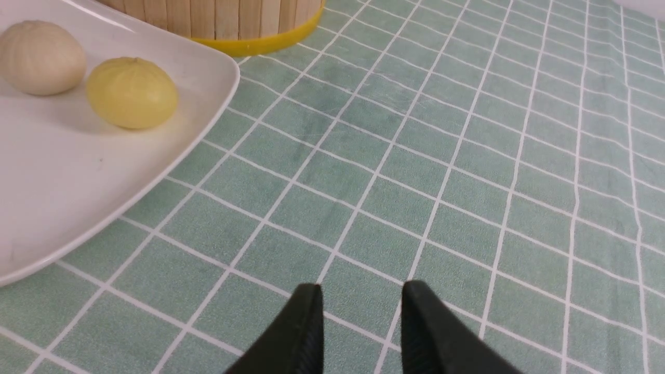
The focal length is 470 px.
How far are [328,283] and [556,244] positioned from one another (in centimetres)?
16.6

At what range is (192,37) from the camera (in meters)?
0.386

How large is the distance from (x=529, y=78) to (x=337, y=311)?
338 mm

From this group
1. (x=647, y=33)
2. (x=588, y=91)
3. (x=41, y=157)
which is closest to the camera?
(x=41, y=157)

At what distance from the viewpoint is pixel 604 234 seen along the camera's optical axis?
34.3cm

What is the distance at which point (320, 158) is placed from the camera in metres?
0.341

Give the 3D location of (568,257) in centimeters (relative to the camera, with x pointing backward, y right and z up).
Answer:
(-32.2, 15.3, -4.2)

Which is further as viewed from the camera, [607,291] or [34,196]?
[607,291]

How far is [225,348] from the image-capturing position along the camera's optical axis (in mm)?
236

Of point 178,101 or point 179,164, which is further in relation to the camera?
point 178,101

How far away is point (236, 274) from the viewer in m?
0.265

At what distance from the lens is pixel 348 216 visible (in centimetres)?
30.8

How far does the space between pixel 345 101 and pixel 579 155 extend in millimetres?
205

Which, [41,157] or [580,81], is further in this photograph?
[580,81]

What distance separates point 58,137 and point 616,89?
0.508 metres

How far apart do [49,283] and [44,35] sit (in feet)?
0.549

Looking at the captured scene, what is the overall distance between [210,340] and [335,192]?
12.8 centimetres

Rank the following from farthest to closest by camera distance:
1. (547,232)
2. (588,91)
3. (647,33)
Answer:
(647,33) → (588,91) → (547,232)

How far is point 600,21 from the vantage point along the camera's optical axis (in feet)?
1.986

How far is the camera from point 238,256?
0.273 m

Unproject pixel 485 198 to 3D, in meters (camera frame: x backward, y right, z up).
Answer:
(-0.345, 0.104, -0.002)

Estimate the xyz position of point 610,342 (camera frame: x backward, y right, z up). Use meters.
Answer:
(-0.282, 0.159, -0.088)

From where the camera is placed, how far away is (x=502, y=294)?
29.1cm
